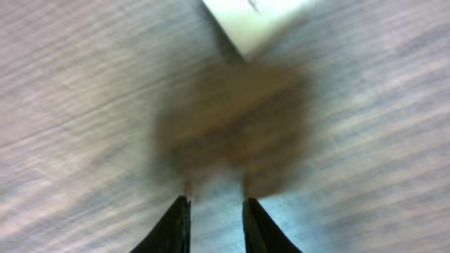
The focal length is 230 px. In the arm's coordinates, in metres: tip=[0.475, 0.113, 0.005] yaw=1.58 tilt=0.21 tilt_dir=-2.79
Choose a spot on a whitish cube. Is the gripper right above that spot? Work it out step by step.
Whitish cube: at (256, 17)
Where the gripper would land: (223, 197)
Error right in the picture ≈ 0.012 m
Error up in the picture ≈ 0.075 m
Picture right, in the arm's axes = (cos(yaw), sin(yaw)) = (cos(1.58), sin(1.58)) = (-0.009, 1.000)
Picture up, in the arm's axes = (-sin(yaw), cos(yaw)) = (-1.000, -0.009)
Move = error right × picture right + error up × picture up = 0.012 × (-0.009, 1.000) + 0.075 × (-1.000, -0.009) = (-0.075, 0.011) m
Goal = tip + move = (0.475, 0.113) + (-0.075, 0.011) = (0.400, 0.124) m
Distance to move = √((-0.075)² + 0.011²) = 0.076 m
Lined up (within 0.02 m)? 0.076 ≥ 0.02, so no
